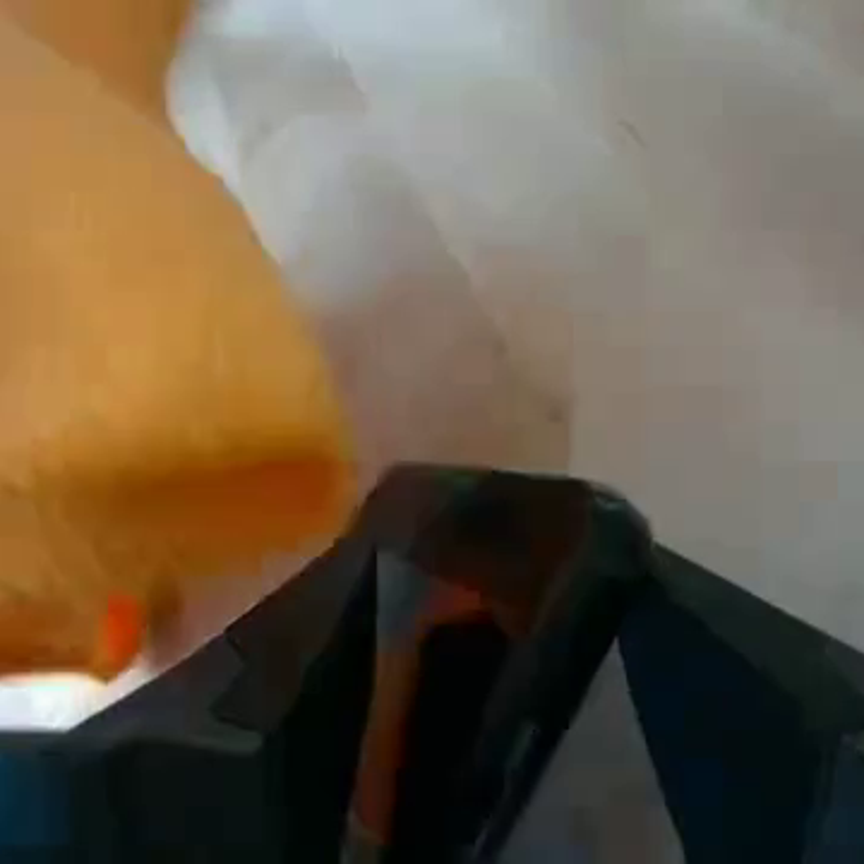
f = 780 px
Pointing the TCP at the cloth at (8, 361) means moving it in the image up.
Lining my fingers up with the cloth at (8, 361) takes a sideways move of 2.5 inches left.
